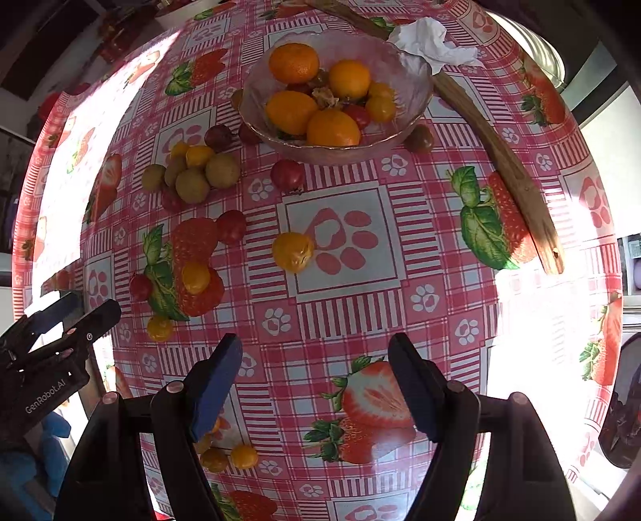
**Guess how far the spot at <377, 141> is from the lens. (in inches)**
Maybe 4.4 inches.

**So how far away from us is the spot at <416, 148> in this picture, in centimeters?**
Looks like 14.6 centimeters.

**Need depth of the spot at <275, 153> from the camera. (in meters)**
Depth: 0.168 meters.

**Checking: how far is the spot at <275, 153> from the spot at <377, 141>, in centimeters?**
~8.7 centimeters

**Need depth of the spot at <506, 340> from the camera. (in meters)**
That's 0.136 meters.

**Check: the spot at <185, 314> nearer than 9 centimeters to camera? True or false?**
False

